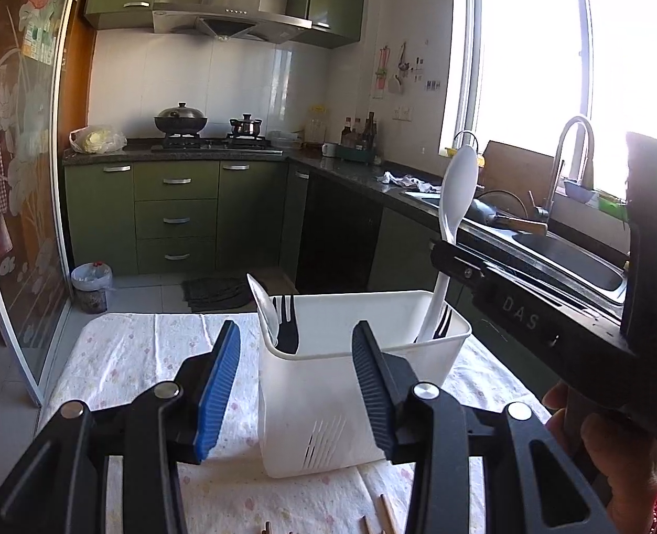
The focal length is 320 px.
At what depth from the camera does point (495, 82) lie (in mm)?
1281

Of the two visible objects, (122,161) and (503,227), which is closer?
(503,227)

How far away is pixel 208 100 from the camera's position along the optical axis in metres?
1.901

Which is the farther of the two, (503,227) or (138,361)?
(503,227)

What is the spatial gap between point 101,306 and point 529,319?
72.45 inches

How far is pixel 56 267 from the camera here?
3.986 ft

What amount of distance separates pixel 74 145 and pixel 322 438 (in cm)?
184.7

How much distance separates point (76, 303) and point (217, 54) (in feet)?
6.102

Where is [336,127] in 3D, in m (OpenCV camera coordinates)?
(0.076, -1.005, 2.187)

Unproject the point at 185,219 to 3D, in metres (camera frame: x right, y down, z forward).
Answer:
(-0.799, -0.267, 1.680)

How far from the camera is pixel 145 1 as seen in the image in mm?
1126

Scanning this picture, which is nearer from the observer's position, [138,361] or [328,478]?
[328,478]

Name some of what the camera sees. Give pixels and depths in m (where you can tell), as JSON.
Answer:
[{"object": "white utensil caddy", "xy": [351, 380]}, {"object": "black fork", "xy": [442, 322], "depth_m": 0.241}, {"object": "metal spoon", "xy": [264, 306], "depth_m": 0.201}, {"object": "cloth-covered table", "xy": [130, 359], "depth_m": 0.332}]

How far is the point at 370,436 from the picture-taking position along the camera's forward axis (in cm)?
24.0

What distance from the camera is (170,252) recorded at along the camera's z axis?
5.652ft

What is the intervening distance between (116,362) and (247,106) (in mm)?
2169

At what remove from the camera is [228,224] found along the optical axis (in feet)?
5.976

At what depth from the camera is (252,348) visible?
40.4 cm
